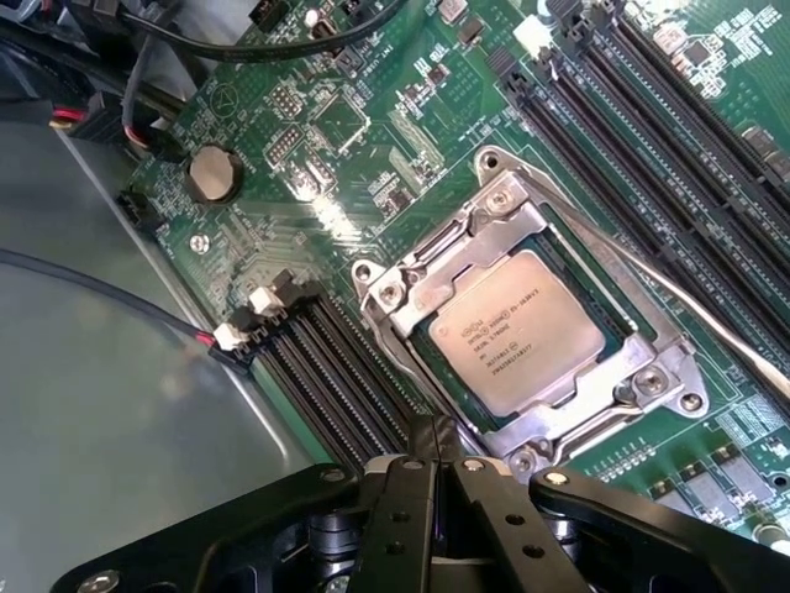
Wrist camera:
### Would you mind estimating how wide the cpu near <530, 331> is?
Something like 43mm.

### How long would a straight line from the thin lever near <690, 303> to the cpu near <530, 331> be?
Estimated: 43mm.

